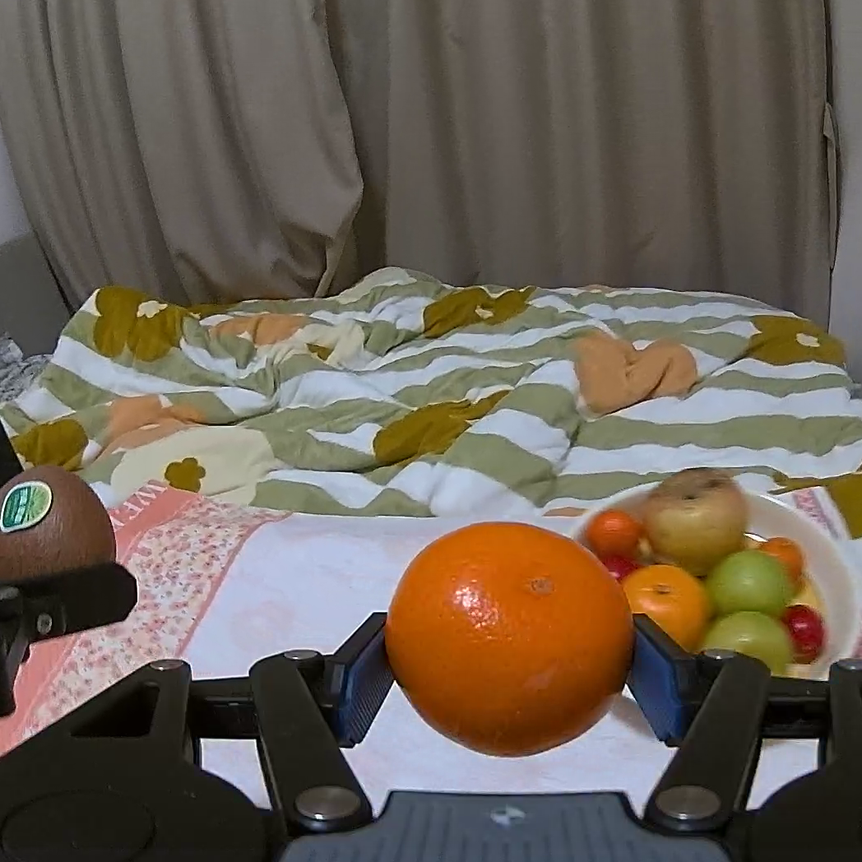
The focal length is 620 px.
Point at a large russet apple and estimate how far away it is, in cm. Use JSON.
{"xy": [695, 517], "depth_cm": 36.7}
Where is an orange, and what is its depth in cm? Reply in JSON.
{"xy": [507, 625], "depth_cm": 11.3}
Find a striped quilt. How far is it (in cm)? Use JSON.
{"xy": [398, 395], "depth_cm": 100.8}
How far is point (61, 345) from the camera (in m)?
1.04
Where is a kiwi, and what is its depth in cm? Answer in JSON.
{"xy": [46, 525], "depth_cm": 14.5}
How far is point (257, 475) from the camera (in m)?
0.85
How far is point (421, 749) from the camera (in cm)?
31.8
